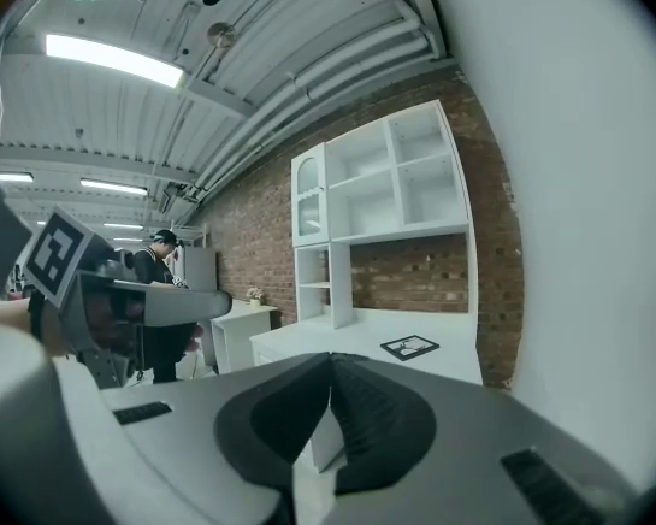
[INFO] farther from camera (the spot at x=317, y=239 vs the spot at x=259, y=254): spot at x=259, y=254
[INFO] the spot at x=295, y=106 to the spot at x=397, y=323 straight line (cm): 191.1
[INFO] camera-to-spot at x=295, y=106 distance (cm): 131.4
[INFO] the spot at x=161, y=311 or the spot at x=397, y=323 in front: spot at x=161, y=311
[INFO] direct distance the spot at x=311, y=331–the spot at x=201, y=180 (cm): 286.3
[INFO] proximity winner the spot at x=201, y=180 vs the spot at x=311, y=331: spot at x=311, y=331
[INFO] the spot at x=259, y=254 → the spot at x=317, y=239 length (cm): 118.6
